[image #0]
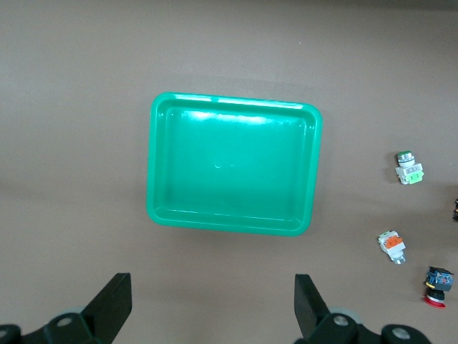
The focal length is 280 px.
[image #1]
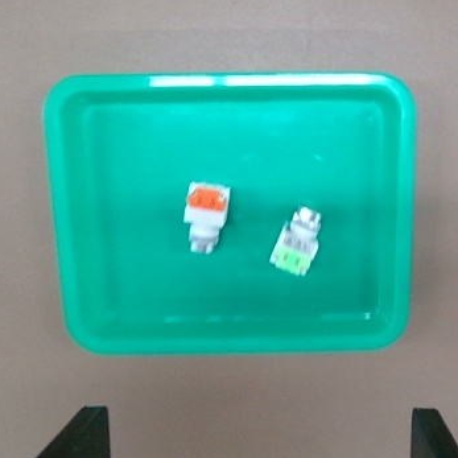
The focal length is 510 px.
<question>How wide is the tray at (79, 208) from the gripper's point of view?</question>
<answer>about 33.2 cm</answer>
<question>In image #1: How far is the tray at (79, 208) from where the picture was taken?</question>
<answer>about 48.2 cm</answer>
